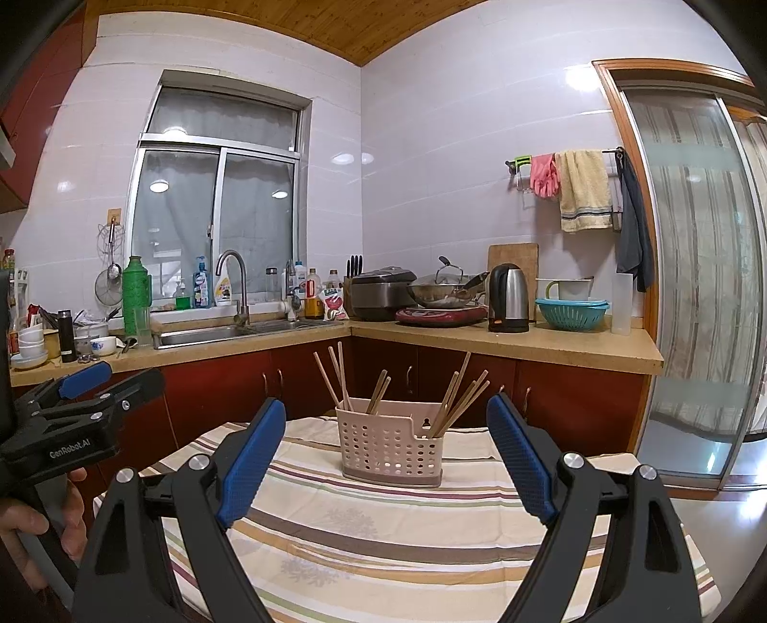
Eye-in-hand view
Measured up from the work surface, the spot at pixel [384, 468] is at 3.9 cm.
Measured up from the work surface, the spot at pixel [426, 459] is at 6.4 cm.
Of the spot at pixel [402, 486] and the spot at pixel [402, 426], the spot at pixel [402, 426] is higher.
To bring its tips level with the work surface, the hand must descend 29.4 cm.
